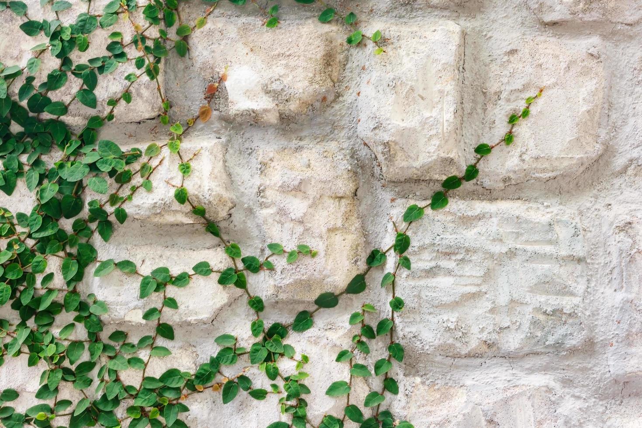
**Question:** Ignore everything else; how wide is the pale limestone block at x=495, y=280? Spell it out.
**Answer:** Twenty-five centimetres

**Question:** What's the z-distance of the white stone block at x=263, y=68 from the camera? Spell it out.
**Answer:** One hundred five centimetres

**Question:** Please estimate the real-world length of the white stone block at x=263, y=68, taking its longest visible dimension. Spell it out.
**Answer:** Twenty-three centimetres

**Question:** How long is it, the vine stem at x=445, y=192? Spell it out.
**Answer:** Forty-seven centimetres

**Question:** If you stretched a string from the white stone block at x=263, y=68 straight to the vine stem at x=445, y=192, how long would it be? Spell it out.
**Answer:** Twenty-nine centimetres

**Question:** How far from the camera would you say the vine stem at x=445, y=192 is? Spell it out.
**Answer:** One hundred four centimetres

